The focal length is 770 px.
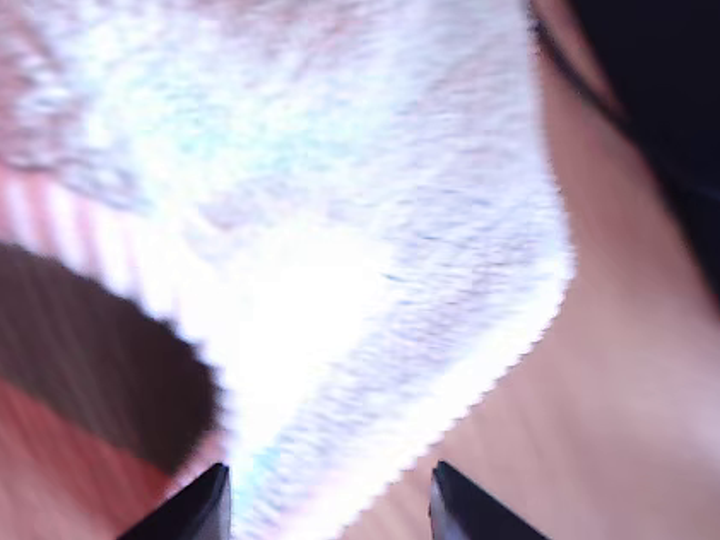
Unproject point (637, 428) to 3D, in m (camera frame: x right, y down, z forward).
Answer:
(0.089, 0.051, 0.252)

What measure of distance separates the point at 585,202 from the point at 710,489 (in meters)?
0.11

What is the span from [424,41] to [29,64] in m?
0.10

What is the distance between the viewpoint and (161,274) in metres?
0.10

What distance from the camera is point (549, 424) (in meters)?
0.23

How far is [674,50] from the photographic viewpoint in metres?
0.36

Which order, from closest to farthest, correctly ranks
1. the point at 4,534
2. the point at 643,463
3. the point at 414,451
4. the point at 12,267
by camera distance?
1. the point at 4,534
2. the point at 12,267
3. the point at 414,451
4. the point at 643,463

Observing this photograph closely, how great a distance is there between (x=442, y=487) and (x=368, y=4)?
0.10 metres

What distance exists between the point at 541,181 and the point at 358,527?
0.344 ft

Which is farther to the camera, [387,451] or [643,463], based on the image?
[643,463]

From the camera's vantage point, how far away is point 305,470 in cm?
17.3

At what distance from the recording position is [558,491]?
222 mm

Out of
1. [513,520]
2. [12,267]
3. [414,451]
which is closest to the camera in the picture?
[513,520]

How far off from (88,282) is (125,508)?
51 millimetres

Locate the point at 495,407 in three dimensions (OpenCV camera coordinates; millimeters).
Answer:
(39, 40, 223)

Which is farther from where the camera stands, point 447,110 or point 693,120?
point 693,120

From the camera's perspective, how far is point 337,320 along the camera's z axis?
18.2 centimetres

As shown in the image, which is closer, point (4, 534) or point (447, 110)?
point (4, 534)

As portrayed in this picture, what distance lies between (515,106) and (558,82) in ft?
0.38

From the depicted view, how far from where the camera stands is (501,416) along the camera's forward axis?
0.22 metres

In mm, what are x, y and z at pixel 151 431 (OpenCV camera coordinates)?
(-46, 35, 166)

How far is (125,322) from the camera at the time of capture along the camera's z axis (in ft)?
0.57

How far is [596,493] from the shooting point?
0.23m
